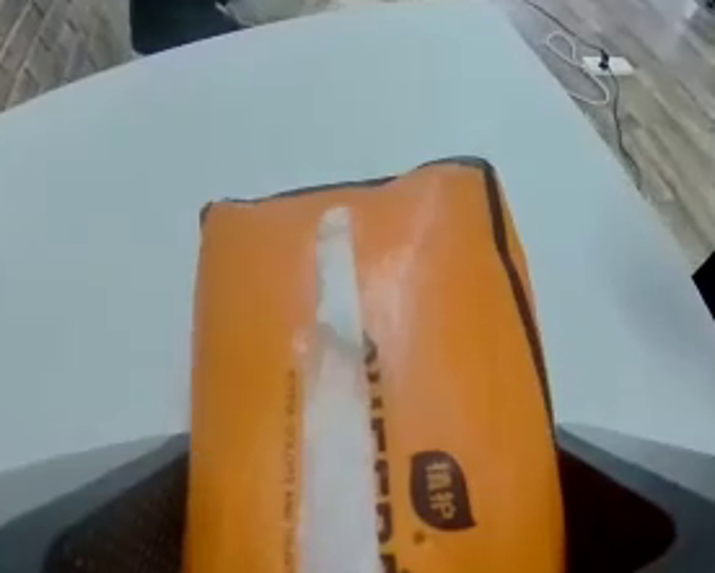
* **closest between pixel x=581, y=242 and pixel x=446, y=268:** pixel x=446, y=268
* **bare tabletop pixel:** x=45, y=252
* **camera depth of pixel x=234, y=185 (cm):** 18.7
